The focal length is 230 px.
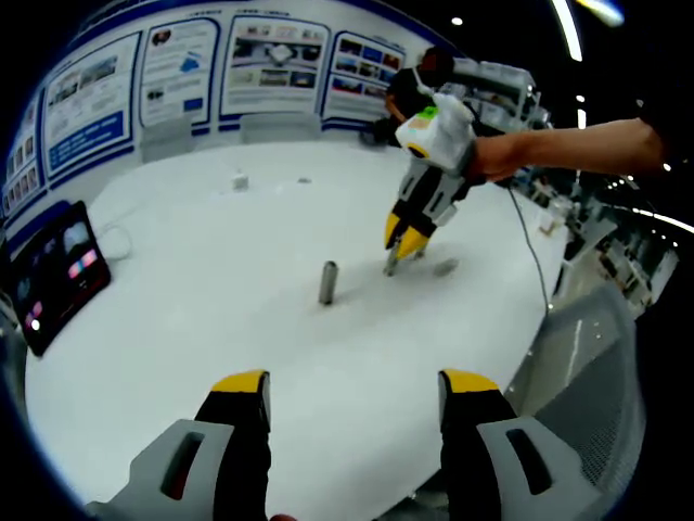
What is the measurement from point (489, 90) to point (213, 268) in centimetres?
318.2

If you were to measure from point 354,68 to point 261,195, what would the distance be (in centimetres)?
231.0

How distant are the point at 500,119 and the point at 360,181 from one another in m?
2.30

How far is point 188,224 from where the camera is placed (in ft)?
1.11

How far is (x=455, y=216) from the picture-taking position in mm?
565

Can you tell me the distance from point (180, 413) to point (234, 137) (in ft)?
7.28

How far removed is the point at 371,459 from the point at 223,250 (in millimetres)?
321

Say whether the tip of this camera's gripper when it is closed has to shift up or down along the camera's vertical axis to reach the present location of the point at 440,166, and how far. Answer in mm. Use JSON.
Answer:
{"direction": "up", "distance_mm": 168}

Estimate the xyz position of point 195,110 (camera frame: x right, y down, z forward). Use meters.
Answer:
(-1.310, -1.317, 1.277)

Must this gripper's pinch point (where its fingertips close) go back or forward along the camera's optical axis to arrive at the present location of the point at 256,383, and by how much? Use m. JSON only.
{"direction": "back", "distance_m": 0.032}

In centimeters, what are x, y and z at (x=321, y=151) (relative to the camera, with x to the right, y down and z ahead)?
(-12.3, -48.2, 88.1)

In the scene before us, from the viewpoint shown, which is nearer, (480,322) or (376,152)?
(480,322)

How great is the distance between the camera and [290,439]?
0.14 metres

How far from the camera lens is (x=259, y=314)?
0.776 ft

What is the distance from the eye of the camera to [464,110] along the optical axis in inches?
6.44

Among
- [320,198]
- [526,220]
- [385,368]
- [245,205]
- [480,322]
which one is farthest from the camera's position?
[526,220]

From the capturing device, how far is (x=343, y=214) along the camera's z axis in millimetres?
447

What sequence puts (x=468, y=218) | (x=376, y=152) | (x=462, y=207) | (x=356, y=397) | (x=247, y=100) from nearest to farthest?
(x=356, y=397)
(x=468, y=218)
(x=462, y=207)
(x=376, y=152)
(x=247, y=100)

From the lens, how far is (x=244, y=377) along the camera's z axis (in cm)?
8.6

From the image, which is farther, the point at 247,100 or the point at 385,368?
the point at 247,100

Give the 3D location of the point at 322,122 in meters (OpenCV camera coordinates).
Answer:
(-0.291, -1.495, 2.052)

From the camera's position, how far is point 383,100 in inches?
86.46

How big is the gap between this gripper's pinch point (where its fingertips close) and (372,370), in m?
0.10

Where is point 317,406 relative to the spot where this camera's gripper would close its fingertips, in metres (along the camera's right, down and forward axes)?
(-0.032, 0.063, 0.056)

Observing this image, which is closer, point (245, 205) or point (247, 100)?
point (245, 205)

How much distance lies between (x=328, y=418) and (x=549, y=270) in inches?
25.32

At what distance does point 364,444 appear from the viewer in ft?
0.49
